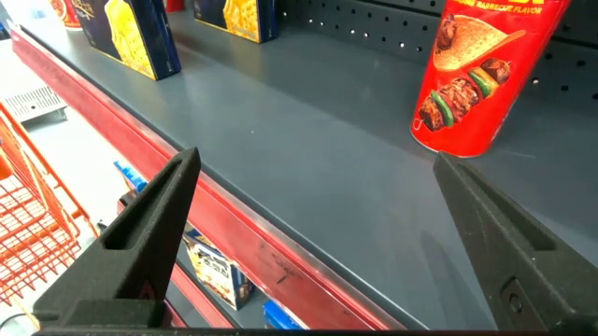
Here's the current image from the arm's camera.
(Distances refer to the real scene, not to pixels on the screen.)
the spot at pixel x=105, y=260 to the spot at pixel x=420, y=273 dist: 17 centimetres
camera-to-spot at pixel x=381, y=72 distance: 38 centimetres
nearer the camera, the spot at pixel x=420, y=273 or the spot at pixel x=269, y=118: The spot at pixel x=420, y=273
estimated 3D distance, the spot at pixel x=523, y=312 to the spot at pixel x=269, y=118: 27 centimetres
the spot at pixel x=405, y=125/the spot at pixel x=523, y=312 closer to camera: The spot at pixel x=523, y=312
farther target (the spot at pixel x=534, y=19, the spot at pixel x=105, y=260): The spot at pixel x=534, y=19
